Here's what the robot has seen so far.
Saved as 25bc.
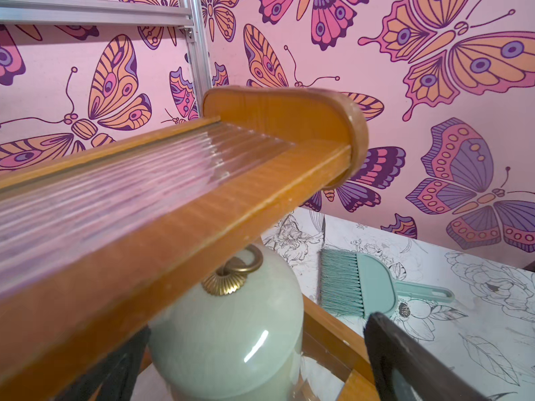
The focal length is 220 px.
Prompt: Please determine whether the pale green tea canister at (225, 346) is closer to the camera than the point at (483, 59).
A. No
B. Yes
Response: B

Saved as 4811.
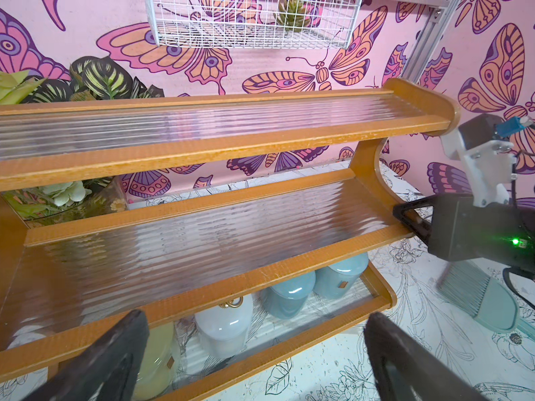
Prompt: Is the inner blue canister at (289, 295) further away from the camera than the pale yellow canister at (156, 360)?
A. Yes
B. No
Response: A

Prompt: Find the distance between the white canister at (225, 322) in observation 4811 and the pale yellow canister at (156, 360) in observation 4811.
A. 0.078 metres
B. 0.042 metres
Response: A

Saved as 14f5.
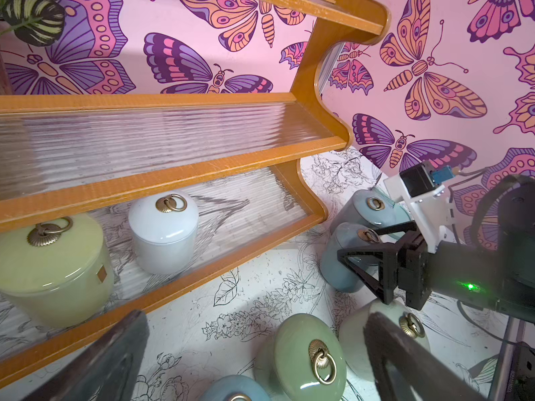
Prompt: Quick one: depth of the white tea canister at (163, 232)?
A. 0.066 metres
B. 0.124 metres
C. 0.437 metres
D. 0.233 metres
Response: D

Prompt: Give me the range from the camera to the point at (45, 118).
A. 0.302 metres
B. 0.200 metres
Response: B

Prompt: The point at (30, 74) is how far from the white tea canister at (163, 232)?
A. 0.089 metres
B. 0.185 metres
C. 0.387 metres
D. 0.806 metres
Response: C

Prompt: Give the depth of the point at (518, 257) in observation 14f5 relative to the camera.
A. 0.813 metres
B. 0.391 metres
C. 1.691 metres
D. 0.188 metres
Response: D

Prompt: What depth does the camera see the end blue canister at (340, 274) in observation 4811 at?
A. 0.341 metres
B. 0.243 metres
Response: A

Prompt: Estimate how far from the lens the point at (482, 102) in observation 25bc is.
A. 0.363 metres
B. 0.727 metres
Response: A

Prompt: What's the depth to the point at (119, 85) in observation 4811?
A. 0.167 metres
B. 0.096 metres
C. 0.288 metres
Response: C

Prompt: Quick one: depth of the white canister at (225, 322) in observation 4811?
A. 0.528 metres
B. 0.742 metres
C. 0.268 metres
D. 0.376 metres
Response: C

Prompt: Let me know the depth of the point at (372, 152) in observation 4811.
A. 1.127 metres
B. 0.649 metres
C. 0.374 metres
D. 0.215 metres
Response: C

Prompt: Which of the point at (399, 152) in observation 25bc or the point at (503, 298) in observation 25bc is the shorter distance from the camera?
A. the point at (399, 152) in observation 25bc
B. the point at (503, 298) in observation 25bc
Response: B

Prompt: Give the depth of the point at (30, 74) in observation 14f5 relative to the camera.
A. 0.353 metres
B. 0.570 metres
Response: A

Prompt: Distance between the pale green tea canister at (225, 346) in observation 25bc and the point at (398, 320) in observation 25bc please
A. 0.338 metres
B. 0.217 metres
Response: A

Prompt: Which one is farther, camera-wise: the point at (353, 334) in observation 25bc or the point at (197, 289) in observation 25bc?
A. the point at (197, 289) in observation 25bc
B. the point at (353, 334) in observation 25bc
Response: B

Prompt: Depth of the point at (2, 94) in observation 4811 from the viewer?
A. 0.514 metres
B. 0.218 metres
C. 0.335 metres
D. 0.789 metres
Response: B

